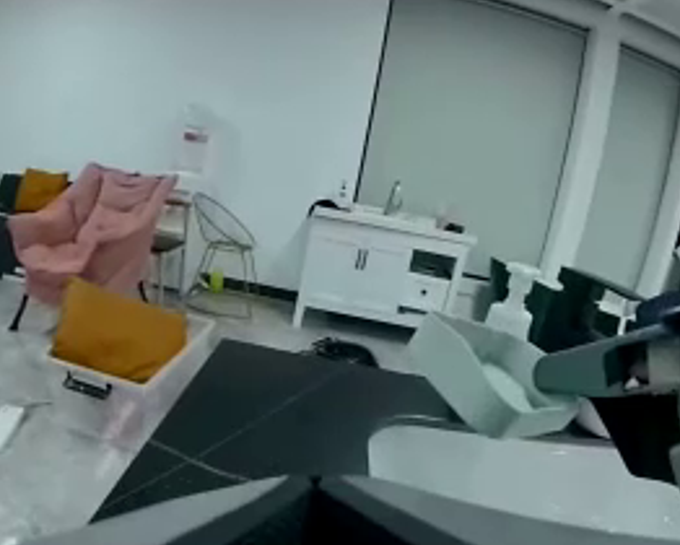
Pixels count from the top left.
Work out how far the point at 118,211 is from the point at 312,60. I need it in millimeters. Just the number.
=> 1734
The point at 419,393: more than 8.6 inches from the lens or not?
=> yes
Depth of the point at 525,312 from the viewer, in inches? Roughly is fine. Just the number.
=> 16
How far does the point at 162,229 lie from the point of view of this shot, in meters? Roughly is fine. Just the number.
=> 2.50
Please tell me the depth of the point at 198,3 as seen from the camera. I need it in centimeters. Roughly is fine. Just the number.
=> 255
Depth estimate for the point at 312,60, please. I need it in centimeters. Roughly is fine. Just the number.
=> 267
